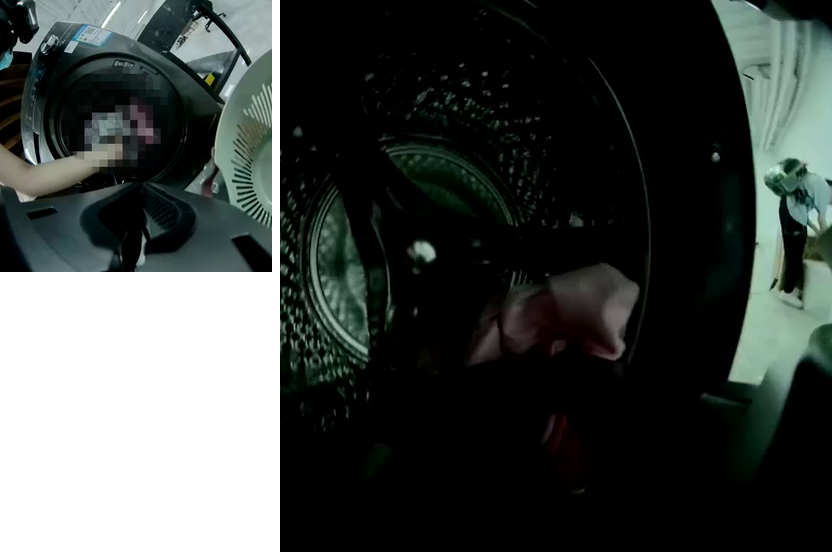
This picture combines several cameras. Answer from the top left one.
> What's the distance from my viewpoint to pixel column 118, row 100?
26.6 centimeters, roughly.
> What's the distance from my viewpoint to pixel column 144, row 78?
24.4 centimeters, roughly.
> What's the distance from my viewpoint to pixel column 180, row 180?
41.2 centimeters, roughly.
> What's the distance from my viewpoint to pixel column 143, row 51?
20.9 centimeters, roughly.
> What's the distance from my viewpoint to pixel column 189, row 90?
26.3 centimeters, roughly.
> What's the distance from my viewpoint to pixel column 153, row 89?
25.6 centimeters, roughly.
